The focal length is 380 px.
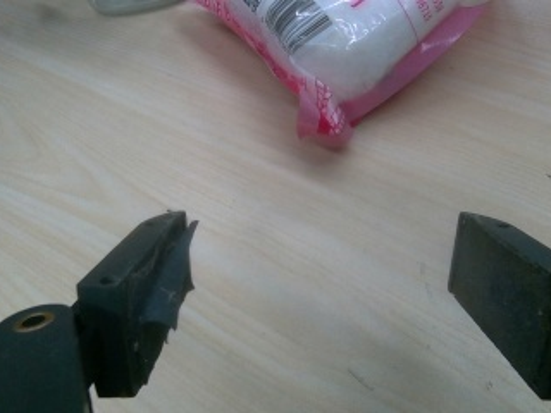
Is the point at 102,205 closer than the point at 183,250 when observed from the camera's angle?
No

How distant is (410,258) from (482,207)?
0.04 metres

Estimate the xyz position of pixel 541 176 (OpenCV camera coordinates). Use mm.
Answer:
(113, -13, 154)

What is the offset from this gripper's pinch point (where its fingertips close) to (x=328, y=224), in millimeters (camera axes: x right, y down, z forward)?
(10, 1, 41)

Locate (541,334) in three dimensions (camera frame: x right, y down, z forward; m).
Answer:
(0.049, 0.024, 0.067)

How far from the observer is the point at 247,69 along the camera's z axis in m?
0.21

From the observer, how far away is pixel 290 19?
16.0 cm

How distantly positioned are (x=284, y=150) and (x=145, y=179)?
0.218 feet

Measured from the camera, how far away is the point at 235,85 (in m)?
0.20

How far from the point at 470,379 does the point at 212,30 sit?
0.22 meters

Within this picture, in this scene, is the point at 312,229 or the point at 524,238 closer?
the point at 524,238

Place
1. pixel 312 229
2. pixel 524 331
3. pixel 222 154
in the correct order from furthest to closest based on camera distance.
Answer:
pixel 222 154
pixel 312 229
pixel 524 331

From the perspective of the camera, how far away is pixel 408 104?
0.600ft

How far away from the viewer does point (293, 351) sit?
0.424ft

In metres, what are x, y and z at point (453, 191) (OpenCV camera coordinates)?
(0.075, -0.006, 0.155)

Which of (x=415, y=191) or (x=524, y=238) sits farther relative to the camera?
(x=415, y=191)

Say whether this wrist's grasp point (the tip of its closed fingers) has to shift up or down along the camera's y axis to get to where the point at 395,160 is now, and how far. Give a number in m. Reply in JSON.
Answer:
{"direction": "up", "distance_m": 0.027}

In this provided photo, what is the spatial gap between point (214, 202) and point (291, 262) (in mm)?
45

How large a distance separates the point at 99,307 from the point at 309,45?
0.13 metres

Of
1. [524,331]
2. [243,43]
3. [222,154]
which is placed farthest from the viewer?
[243,43]

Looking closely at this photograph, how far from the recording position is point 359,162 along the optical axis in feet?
0.55

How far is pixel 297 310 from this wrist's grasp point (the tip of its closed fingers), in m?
0.04

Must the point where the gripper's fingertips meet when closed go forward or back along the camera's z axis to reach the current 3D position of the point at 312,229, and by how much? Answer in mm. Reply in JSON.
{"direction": "forward", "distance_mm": 41}

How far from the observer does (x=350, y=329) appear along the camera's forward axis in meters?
0.13

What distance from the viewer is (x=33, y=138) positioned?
0.20m

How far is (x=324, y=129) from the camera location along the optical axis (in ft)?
0.50
